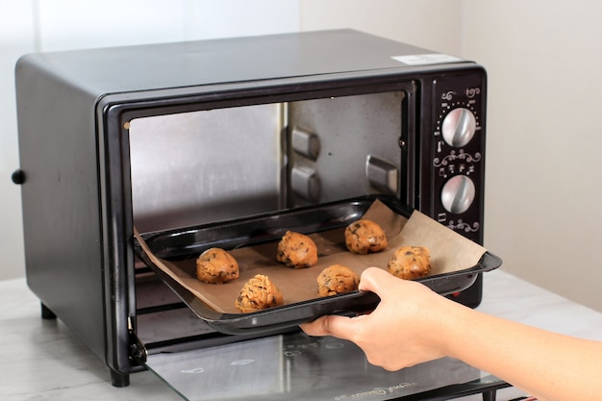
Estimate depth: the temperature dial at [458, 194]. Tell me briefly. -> From the viewpoint of this photo, the temperature dial at [458, 194] is 1420 millimeters away.
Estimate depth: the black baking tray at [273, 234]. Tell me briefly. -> From the viewpoint of this photo, the black baking tray at [273, 234] is 1462 millimeters away.
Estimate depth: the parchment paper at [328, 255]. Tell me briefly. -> From the viewpoint of this photo, the parchment paper at [328, 255] is 1438 millimeters away.
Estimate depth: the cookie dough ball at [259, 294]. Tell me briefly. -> From the viewpoint of this photo, the cookie dough ball at [259, 294] is 1272 millimeters away.
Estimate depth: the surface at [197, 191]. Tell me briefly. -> From the viewpoint of this photo, the surface at [197, 191] is 1575 millimeters away.
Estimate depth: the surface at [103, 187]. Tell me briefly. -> From the viewpoint of this photo, the surface at [103, 187] is 1275 millimeters away.
